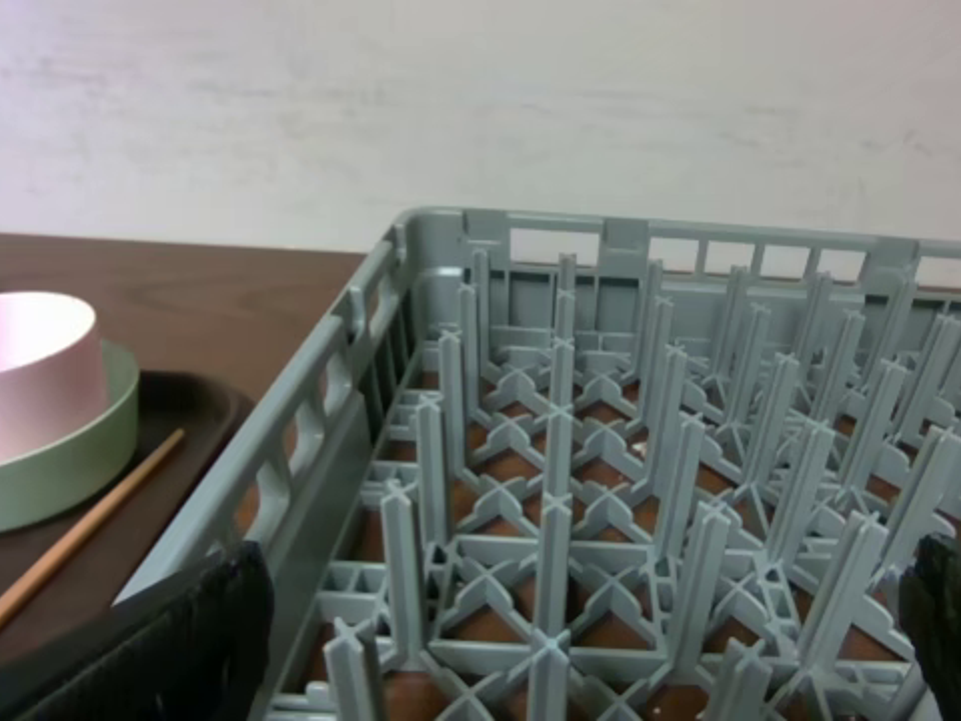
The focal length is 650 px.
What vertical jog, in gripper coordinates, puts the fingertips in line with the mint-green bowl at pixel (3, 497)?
Down 99 mm
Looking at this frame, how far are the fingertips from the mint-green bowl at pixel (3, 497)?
Approximately 309 mm
